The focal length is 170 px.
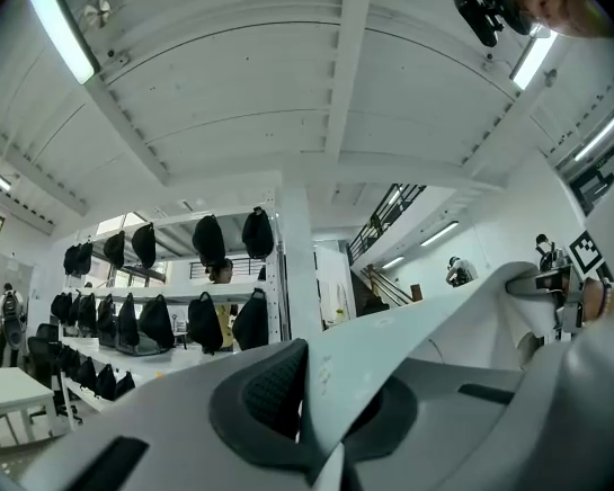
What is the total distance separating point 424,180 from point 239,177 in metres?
2.11

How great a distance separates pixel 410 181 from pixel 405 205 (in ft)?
7.32

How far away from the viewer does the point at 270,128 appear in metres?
1.42

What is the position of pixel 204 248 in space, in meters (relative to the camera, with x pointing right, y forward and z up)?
(-0.487, 0.734, -0.008)

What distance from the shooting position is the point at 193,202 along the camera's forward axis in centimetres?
465.1

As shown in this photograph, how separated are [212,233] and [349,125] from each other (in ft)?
5.11

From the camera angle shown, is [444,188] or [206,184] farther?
[444,188]

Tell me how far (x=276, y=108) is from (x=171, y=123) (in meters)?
0.96

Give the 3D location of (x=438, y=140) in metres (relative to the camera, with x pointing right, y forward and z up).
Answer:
(1.519, 1.536, 1.242)

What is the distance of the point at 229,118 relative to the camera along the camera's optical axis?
1.25 meters

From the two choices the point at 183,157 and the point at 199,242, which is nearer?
the point at 199,242

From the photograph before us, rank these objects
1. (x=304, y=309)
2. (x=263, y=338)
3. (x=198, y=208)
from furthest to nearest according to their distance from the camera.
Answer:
1. (x=198, y=208)
2. (x=304, y=309)
3. (x=263, y=338)

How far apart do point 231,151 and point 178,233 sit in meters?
1.08

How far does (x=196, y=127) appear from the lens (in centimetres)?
123.4

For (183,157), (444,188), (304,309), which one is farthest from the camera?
(444,188)

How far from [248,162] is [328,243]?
7.34m

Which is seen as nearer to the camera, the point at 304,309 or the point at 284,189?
the point at 304,309

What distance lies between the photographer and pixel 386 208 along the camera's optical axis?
181.18 inches

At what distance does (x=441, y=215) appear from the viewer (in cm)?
315.7

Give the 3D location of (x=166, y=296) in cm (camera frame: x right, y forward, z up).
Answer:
(-69.2, 66.5, -24.2)

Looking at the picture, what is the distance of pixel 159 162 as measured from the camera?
1.41 m

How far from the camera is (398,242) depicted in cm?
401.5

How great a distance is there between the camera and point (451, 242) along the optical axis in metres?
3.45
